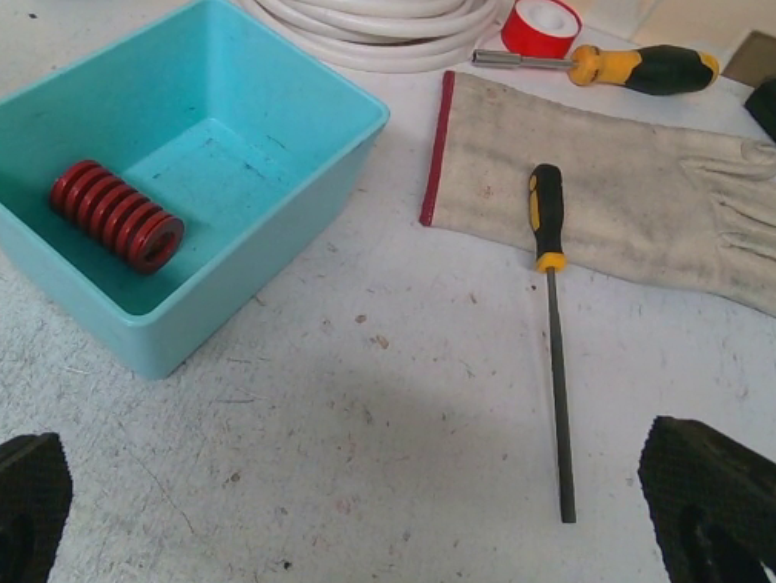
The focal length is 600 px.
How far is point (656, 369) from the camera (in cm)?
29.6
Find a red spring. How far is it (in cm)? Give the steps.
Pixel: (88, 194)
Edges: (60, 177), (171, 254)
Size in pixels = sqrt((171 - 60)^2 + (254 - 177)^2) = 135 px
Real size: about 5.7 cm
Distance from the camera = focal length * real size / size in pixels = 600 * 5.7 / 135 = 25.3 cm
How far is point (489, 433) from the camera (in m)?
0.260
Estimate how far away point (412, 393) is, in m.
0.263
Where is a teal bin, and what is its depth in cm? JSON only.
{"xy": [231, 128], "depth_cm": 32.4}
